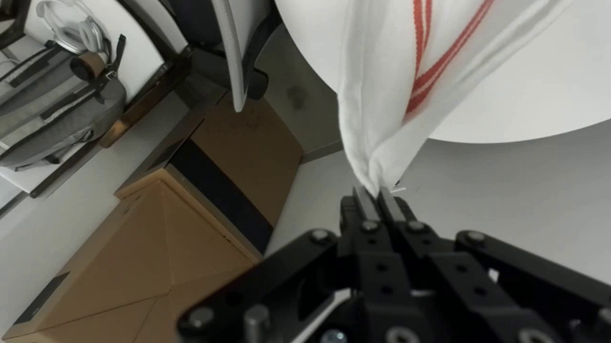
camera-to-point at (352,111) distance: 177 mm
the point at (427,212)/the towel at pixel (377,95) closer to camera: The towel at pixel (377,95)
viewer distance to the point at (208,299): 91 mm
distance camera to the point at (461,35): 157 mm
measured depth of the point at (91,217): 1314 mm
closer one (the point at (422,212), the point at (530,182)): The point at (530,182)
